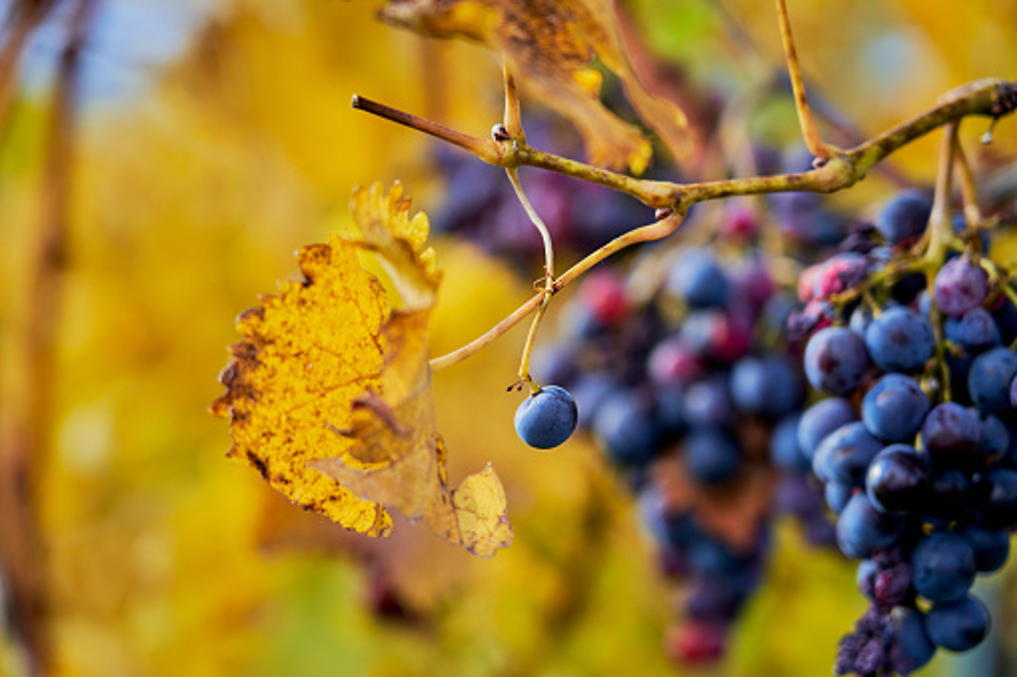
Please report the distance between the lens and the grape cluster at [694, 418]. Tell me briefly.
423 mm from the camera.
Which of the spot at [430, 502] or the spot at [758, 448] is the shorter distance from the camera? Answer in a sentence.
The spot at [430, 502] is in front.
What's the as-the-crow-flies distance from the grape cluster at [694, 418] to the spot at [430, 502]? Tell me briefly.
171 mm
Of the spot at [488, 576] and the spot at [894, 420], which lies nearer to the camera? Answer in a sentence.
The spot at [894, 420] is nearer the lens.
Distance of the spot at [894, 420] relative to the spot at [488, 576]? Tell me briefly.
approx 277 mm
